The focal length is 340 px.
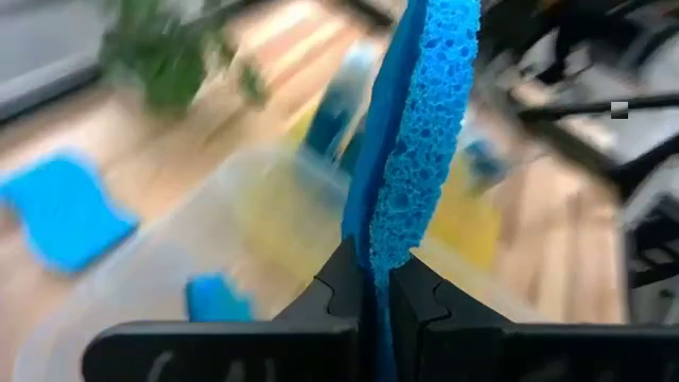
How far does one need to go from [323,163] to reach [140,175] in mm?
189

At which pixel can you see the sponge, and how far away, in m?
(408, 126), 0.078 m

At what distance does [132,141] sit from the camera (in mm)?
366

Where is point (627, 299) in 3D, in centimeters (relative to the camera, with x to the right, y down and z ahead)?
(41.7, 15.5, 49.7)

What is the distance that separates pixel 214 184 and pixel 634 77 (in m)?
3.106

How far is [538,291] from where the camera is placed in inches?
17.64

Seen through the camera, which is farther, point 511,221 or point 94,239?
point 511,221

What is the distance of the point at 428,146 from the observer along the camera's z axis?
0.079m

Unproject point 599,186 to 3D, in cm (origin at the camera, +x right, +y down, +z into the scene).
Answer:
(48.7, -1.4, 64.1)

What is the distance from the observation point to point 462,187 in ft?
1.652

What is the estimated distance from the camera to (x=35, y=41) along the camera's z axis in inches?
14.81

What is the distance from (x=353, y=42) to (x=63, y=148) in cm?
46.9

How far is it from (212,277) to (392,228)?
0.166m

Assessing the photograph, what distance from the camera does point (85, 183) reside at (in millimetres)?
311

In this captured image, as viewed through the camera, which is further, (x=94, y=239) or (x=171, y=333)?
(x=94, y=239)

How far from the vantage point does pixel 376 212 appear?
0.081 meters

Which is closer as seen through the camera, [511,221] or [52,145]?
[52,145]

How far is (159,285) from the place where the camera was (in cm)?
30.2
